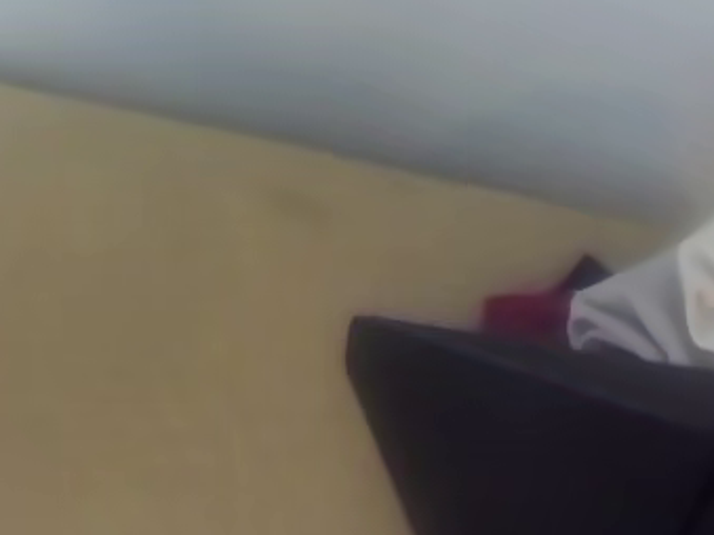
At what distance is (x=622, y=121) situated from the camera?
0.553m

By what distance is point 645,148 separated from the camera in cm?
58.2

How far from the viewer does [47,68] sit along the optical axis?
450mm

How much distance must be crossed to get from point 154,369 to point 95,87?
0.277 meters

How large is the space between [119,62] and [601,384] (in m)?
0.453

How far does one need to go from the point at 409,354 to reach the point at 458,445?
0.016 m

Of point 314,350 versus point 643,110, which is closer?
point 314,350

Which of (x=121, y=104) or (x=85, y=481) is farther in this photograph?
(x=121, y=104)

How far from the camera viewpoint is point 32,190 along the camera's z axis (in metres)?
0.295

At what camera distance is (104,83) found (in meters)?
0.467

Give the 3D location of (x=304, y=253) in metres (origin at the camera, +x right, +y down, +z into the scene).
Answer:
(-0.024, -0.006, 0.337)

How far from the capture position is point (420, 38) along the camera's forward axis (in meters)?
0.471

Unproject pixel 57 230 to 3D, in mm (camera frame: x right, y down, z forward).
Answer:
(-126, -14, 289)

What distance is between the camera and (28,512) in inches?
8.62

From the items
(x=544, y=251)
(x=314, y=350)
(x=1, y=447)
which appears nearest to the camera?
(x=1, y=447)

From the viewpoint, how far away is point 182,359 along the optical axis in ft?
0.918

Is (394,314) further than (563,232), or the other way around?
(563,232)

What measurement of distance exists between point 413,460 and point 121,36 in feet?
1.362

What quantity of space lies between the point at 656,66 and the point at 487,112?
0.143 meters

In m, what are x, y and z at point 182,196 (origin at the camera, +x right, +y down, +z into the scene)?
(-0.081, -0.033, 0.328)

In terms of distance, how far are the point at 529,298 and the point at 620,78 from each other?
0.872ft

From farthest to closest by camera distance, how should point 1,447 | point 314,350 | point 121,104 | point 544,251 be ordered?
point 121,104 → point 544,251 → point 314,350 → point 1,447

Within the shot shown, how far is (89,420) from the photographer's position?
24.8 centimetres
